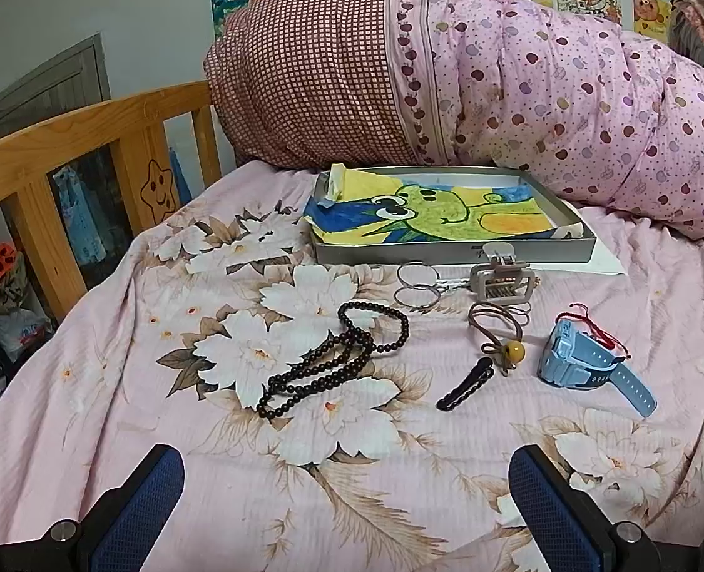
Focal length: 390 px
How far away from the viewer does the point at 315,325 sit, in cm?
About 32.9 cm from the camera.
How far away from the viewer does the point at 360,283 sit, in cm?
About 38.0 cm from the camera.
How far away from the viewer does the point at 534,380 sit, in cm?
About 26.5 cm from the camera.
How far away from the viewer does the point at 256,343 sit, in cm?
About 31.4 cm from the camera.
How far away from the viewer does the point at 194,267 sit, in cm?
About 41.7 cm from the camera.
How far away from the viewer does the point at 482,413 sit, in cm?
About 24.5 cm from the camera.
